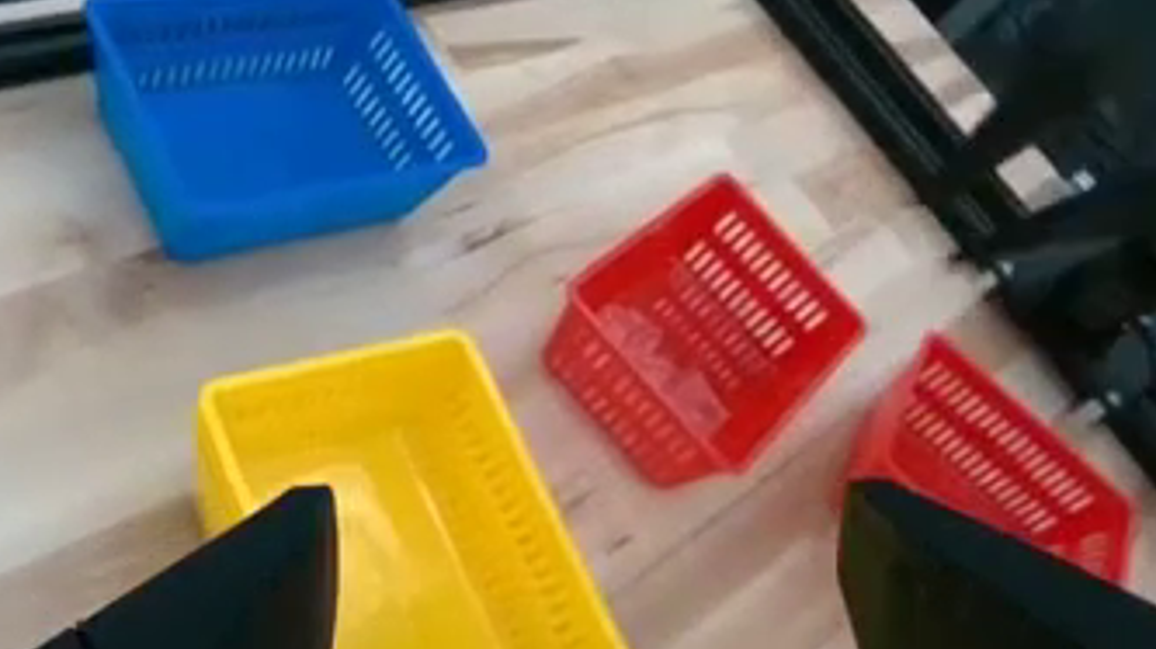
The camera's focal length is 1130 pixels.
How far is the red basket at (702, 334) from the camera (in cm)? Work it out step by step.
Real size ~ 11.7 cm
Opposite edges: (619, 248), (779, 426)
Size in pixels = sqrt((779 - 619)**2 + (426 - 248)**2) = 239 px
Distance = focal length * real size / size in pixels = 1130 * 11.7 / 239 = 55.3 cm
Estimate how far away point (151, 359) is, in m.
0.45
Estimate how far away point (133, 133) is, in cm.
45.7
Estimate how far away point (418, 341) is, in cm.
42.6
